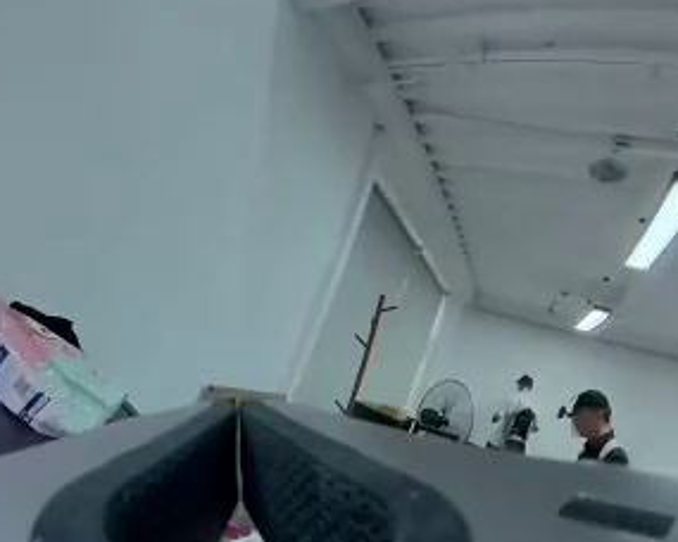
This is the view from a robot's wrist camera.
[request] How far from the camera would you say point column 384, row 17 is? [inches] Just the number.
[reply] 79.9
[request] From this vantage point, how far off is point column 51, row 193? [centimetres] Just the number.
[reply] 94.0
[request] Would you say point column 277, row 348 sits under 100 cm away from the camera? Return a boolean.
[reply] False
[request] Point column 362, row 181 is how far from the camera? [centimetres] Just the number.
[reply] 271.1
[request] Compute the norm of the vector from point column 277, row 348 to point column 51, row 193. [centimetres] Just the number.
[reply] 166.4
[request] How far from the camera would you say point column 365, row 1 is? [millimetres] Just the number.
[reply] 1929
